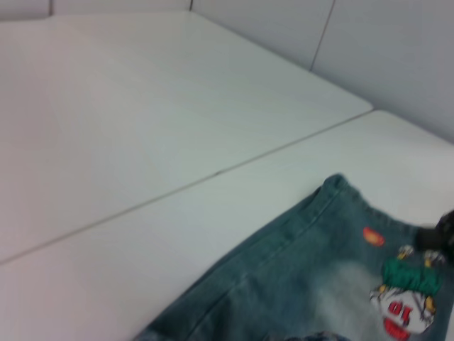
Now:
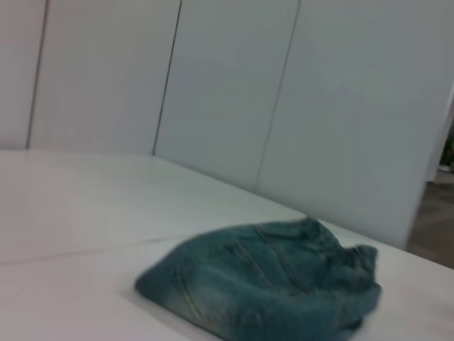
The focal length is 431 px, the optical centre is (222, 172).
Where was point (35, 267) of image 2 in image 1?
[100, 239]
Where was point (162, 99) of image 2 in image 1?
out of view
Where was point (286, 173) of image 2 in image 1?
[353, 51]
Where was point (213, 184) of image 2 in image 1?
[264, 60]
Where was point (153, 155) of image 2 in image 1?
[190, 10]
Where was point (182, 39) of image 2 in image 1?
out of view
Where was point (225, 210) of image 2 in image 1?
[284, 109]
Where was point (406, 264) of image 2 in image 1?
out of view
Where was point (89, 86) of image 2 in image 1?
out of view
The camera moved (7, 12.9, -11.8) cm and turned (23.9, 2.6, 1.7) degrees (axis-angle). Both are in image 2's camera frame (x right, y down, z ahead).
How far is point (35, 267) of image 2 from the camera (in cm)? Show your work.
Match in image 1: (100, 239)
Lens distortion: small
Corrected for the turn = (100, 239) rotated by (-23.9, -2.6, -1.7) degrees = (60, 457)
Parallax in y = 457 - 267 = 190 px
Pixels from centre = 457 - 172 = 285 px
Depth = (focal length * move down - pixels from centre * move ahead) / parallax = (431 * 12.9 - 285 * (-11.8)) / 190 = (5559.9 - (-3363)) / 190 = 8922.9 / 190 = 47.0 cm
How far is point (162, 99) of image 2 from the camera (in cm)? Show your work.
Match in image 1: out of view, so can't triangulate
Depth by eye: about 127.9 cm
